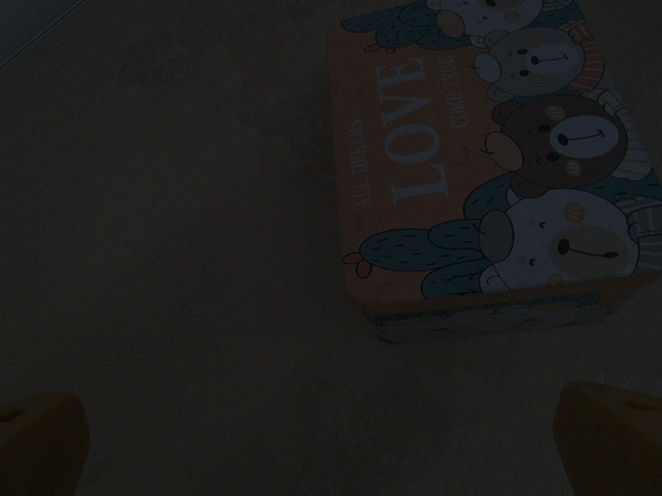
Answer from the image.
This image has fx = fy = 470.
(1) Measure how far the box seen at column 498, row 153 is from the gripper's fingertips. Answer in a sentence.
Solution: Right now, the box seen at column 498, row 153 is 15.6 centimetres from the gripper tips.
